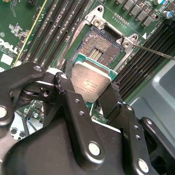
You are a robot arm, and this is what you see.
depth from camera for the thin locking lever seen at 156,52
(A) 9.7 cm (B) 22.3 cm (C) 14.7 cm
(C) 14.7 cm

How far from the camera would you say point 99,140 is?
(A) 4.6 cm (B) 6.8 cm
(B) 6.8 cm

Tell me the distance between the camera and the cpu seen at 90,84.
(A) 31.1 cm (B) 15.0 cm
(B) 15.0 cm

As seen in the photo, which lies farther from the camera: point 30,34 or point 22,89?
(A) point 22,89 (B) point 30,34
(B) point 30,34

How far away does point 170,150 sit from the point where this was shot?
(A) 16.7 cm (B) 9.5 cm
(B) 9.5 cm

